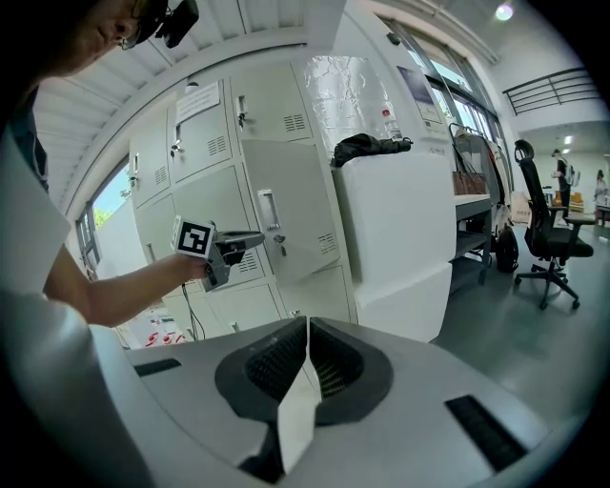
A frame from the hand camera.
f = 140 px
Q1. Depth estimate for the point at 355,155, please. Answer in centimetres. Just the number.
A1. 43.9

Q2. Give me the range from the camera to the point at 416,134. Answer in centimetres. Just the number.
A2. 92.1

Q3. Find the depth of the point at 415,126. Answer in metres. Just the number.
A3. 0.899

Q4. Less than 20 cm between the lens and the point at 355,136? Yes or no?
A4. no

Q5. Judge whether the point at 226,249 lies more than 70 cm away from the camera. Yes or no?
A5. no

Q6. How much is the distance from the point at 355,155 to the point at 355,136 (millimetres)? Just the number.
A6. 70

